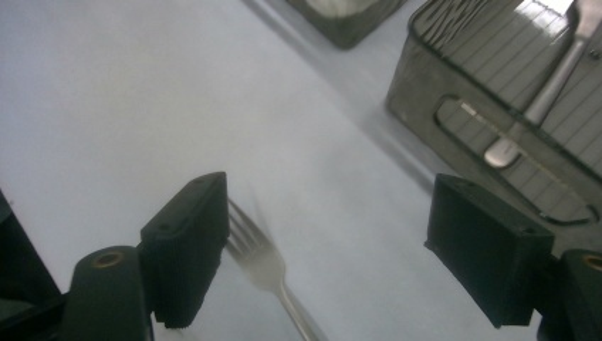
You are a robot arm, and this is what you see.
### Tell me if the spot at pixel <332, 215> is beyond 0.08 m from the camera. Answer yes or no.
yes

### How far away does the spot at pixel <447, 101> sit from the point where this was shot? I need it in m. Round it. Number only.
0.15

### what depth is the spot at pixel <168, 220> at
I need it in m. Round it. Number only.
0.07

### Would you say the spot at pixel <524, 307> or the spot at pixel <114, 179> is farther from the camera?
spot at pixel <114, 179>

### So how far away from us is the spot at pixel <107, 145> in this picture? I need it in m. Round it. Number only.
0.22

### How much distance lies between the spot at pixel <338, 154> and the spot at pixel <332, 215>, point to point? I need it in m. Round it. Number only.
0.04

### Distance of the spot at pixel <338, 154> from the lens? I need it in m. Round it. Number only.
0.21

